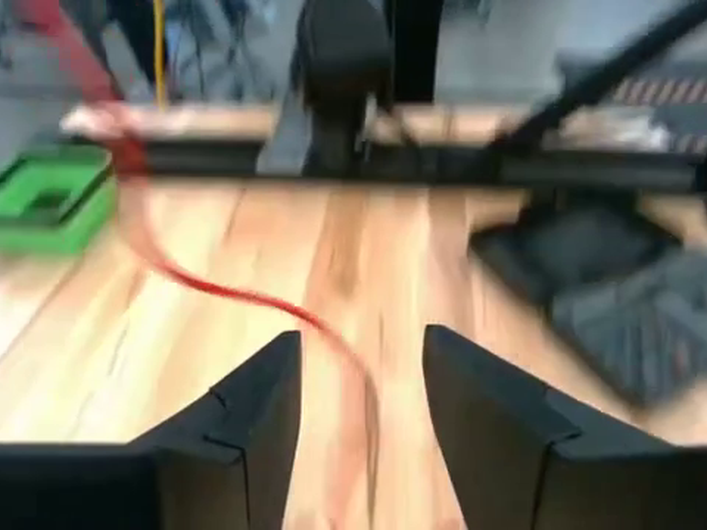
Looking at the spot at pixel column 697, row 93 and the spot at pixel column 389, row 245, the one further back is the spot at pixel column 697, row 93.
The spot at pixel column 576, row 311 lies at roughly 347 millimeters from the camera.
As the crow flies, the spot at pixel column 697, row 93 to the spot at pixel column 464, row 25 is 1402 millimeters.
